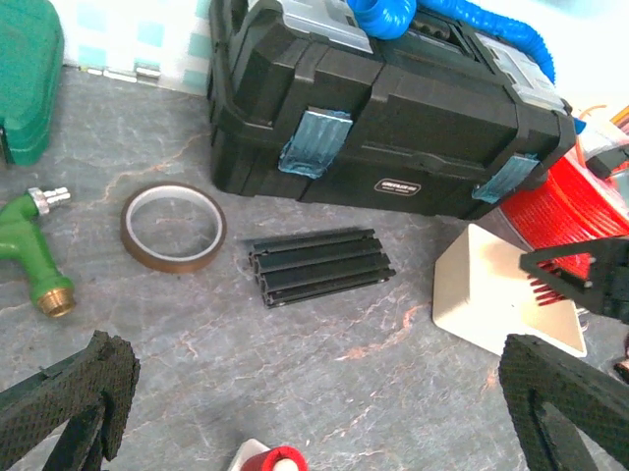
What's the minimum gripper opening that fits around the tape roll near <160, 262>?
approx. 9.0 cm
